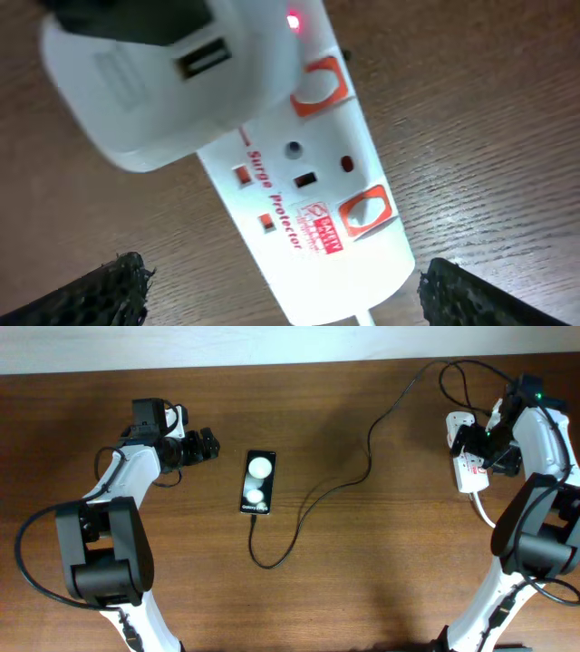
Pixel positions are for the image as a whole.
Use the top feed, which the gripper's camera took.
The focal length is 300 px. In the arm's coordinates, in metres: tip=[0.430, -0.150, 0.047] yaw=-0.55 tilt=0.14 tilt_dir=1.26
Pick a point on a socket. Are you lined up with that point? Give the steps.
Socket: at (308, 182)
Where the gripper would land: (290, 226)
Gap right in the image: about 0.007 m
Gap up in the image: about 0.019 m
Image right, in the arm's axes = (cos(yaw), sin(yaw)) = (cos(-0.55), sin(-0.55)) = (0.853, -0.523)
Image up, in the arm's axes = (-sin(yaw), cos(yaw)) = (0.523, 0.853)
Move = gap right * image right + gap up * image up = 0.007 * (0.853, -0.523) + 0.019 * (0.523, 0.853) = (0.016, 0.013) m
Target = tip + move = (0.430, -0.150) + (0.016, 0.013) = (0.446, -0.137) m
Distance to move = sqrt(0.016^2 + 0.013^2) = 0.021 m
Lined up (within 0.02 m)? 0.021 >= 0.02, so no
